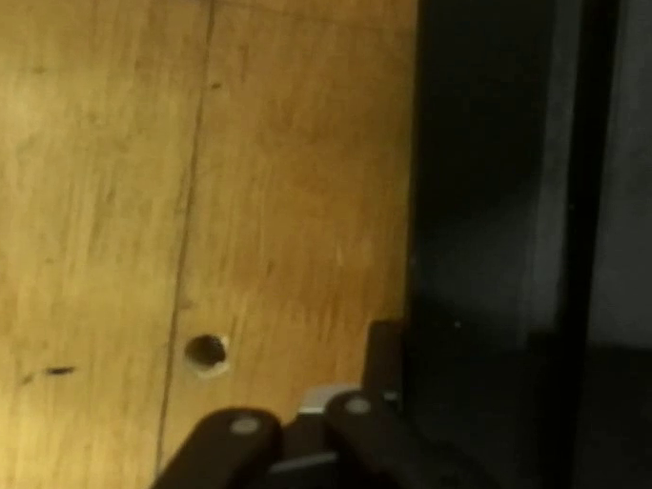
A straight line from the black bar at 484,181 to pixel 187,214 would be 2.7 inches long.
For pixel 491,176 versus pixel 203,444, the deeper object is pixel 491,176.
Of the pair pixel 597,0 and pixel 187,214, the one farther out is pixel 187,214.
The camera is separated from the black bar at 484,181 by 5.3 inches.
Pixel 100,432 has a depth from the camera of 6.8 inches.
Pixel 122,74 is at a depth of 6.4 inches.
